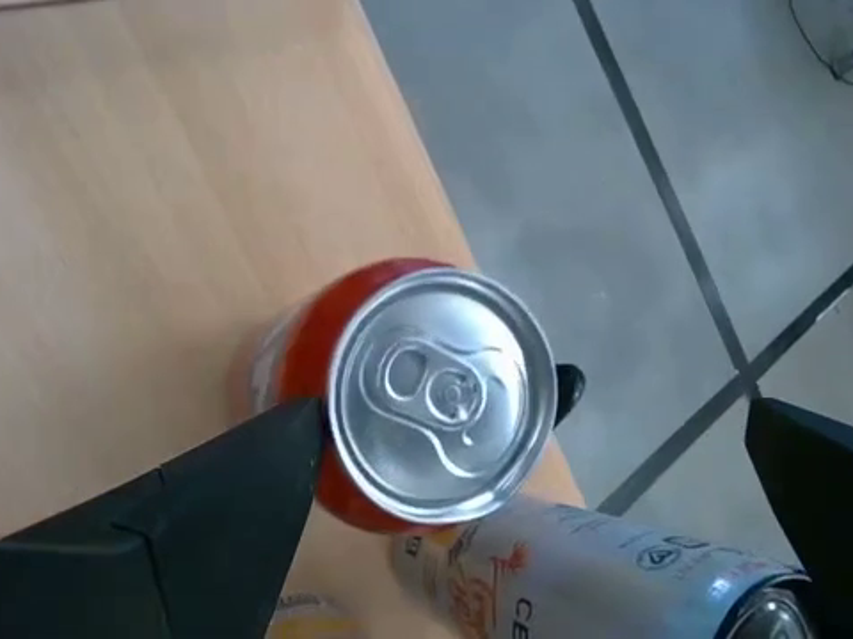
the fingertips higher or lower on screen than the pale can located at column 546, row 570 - higher
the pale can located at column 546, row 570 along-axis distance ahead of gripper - 2.6 cm
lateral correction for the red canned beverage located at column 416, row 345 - left
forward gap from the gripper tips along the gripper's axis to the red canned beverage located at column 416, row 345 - 1.5 cm
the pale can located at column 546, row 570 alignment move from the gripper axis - right by 0.3 cm, then down by 6.2 cm
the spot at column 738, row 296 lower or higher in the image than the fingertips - higher
